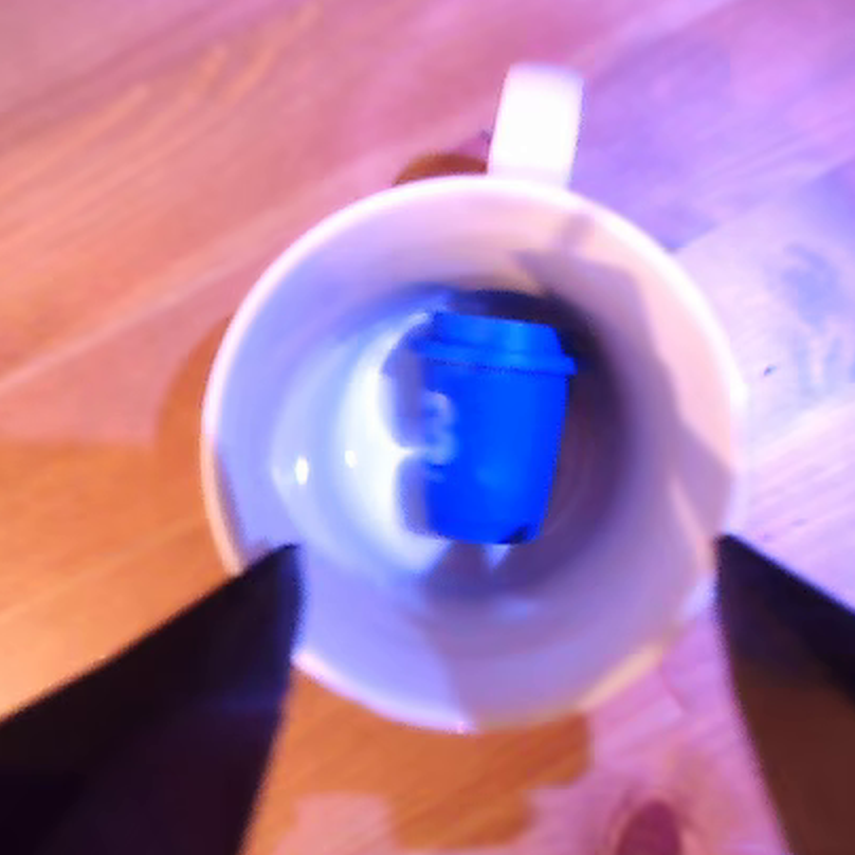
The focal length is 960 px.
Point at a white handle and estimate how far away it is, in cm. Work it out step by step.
Pixel: (540, 96)
Endpoints: (497, 116), (577, 129)
Size in the image = √((577 − 497)² + (129 − 116)²) = 81 px
Physical size ≈ 1.4 cm
Depth = focal length × physical size / size in the image = 960 × 1.4 / 81 = 16.6 cm
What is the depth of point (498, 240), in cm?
16.2
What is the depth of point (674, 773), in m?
0.216
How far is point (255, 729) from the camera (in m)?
0.113
